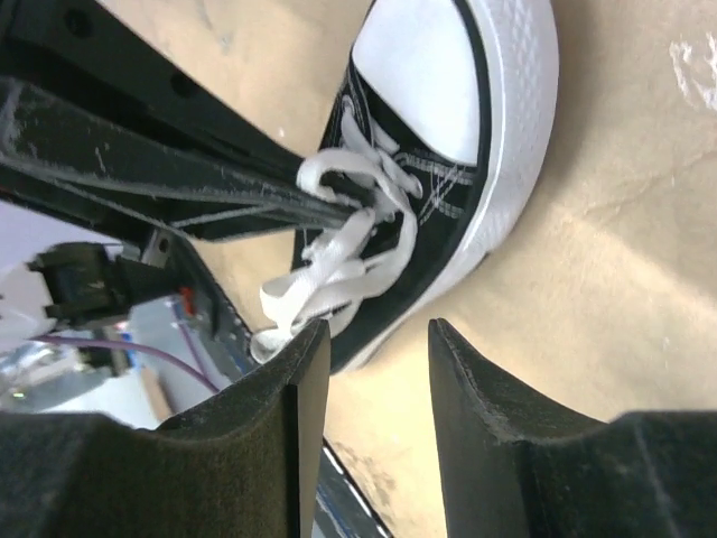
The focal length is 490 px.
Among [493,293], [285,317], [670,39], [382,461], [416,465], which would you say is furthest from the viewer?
[382,461]

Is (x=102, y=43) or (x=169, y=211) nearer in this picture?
(x=102, y=43)

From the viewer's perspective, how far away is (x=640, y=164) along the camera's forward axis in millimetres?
145

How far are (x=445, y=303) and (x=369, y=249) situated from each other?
5.8 centimetres

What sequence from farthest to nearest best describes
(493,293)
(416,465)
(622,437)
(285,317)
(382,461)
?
(382,461) > (416,465) > (493,293) > (285,317) > (622,437)

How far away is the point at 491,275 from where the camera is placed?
20.8 centimetres

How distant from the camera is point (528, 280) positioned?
0.193 m

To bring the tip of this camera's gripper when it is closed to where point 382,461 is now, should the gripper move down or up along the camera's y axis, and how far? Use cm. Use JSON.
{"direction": "down", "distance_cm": 11.9}

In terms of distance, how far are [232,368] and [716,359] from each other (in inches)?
18.75

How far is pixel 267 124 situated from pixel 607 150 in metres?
0.233

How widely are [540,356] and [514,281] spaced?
0.109 ft

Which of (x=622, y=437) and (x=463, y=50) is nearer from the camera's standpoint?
(x=622, y=437)

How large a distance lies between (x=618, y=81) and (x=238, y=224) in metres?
0.149

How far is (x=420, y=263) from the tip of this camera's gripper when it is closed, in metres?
0.056

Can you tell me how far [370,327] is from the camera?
0.241 m

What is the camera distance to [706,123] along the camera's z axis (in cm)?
12.8

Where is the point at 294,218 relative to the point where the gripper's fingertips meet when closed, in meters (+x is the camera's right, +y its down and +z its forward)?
(-0.031, -0.038, 0.046)

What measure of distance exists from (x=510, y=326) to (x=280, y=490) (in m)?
0.154

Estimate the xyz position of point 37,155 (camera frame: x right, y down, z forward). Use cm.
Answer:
(-8.9, -3.1, 13.8)

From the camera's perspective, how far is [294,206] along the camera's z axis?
0.591ft

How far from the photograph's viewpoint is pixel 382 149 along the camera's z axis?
0.601ft

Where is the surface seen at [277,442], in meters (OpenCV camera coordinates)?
(-0.012, 0.026, 0.074)

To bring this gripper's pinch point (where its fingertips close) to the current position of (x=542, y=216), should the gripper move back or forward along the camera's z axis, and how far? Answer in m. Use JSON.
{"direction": "forward", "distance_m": 0.029}

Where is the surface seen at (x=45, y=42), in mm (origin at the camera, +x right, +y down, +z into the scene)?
(-85, -62, 136)

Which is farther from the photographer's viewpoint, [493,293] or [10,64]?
[493,293]

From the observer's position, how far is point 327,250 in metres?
0.180

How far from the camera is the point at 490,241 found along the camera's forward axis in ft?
0.592
